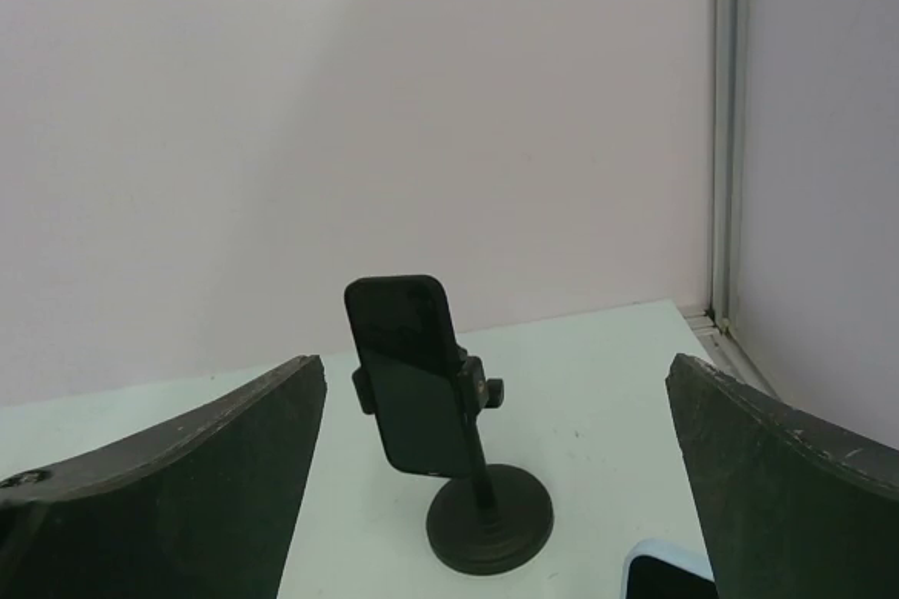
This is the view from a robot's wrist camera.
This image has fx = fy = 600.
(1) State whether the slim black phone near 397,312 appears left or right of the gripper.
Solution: Left, as far as I can tell.
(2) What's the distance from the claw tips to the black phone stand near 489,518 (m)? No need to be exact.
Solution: 0.38 m away.
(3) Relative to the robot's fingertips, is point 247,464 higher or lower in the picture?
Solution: Point 247,464 is lower in the picture.
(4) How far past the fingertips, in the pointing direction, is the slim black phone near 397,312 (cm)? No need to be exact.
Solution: Around 16 cm forward.
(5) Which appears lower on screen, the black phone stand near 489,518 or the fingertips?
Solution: The black phone stand near 489,518 is lower in the picture.
